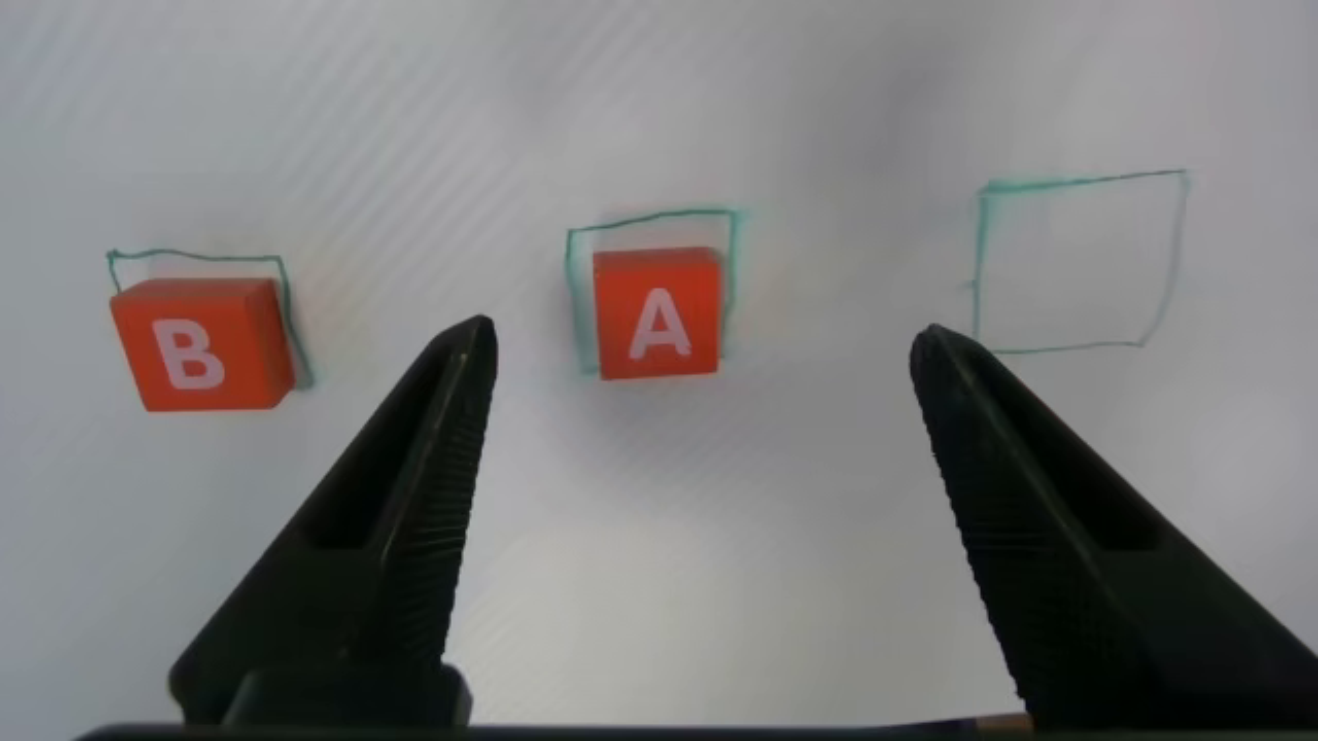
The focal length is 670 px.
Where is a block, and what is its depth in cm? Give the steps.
Position in the image: (198, 326)
Endpoints: (201, 279), (204, 409)
Span in the image = √((204 − 201)² + (409 − 279)²) = 130 px
Physical span ≈ 3.1 cm
Distance from the camera = focal length × physical span / span in the image = 670 × 3.1 / 130 = 16.0 cm
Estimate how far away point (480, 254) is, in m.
0.17
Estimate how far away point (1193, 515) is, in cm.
22.5
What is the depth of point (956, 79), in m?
0.16
